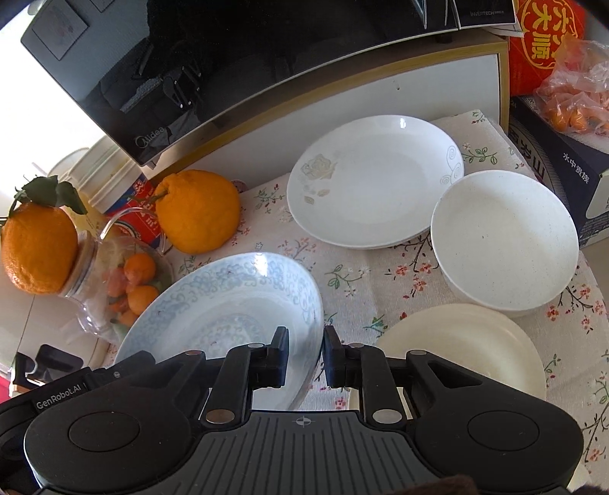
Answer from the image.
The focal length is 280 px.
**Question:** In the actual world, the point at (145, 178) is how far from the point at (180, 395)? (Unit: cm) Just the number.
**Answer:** 35

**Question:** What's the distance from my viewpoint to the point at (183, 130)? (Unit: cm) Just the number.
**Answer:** 26

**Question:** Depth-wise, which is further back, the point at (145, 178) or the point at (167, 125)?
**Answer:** point at (145, 178)

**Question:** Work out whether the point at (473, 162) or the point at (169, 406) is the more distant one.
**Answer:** point at (473, 162)

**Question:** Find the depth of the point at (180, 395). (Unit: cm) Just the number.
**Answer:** 6

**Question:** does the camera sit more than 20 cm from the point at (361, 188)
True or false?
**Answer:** true

